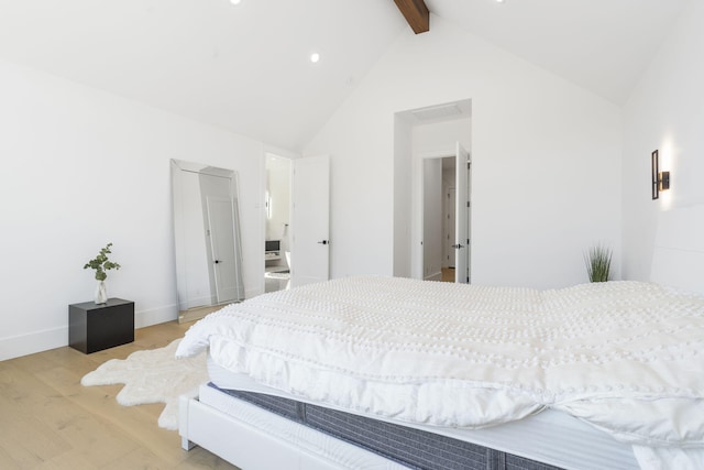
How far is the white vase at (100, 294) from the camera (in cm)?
327.3
